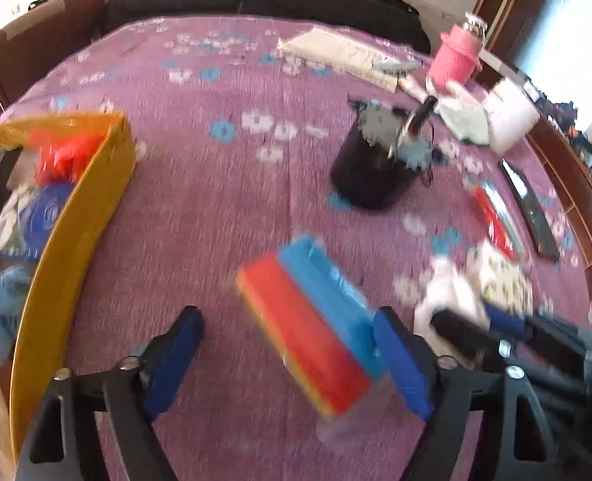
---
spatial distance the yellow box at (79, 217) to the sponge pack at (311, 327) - 126 mm
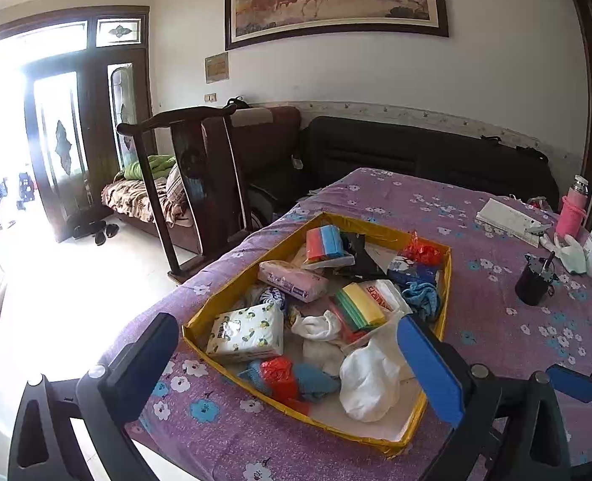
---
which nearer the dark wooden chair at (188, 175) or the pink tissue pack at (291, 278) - the pink tissue pack
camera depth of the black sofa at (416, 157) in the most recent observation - 1464 mm
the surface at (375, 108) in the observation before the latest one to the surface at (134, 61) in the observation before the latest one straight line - 335 mm
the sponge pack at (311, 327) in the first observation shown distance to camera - 108 mm
